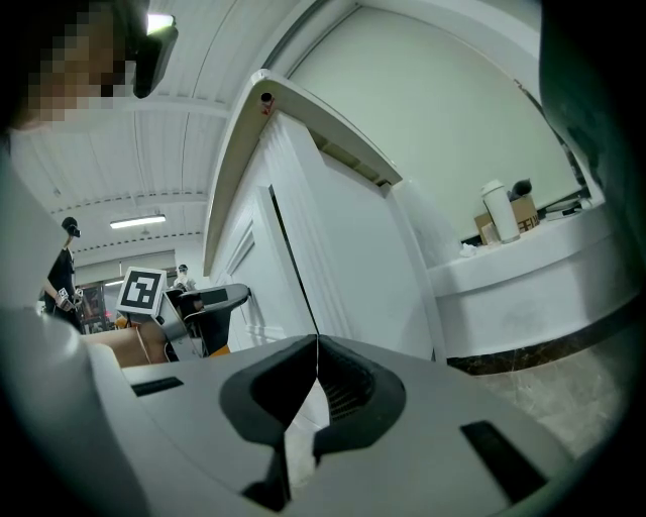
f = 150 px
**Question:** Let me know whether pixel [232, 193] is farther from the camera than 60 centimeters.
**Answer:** no

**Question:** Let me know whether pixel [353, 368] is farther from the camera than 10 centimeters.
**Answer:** no

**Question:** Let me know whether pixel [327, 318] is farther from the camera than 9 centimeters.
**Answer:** yes

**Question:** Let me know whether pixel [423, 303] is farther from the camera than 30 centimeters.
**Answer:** yes

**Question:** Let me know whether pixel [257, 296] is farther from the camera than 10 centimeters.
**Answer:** yes

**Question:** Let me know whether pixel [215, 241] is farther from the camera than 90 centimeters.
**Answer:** no

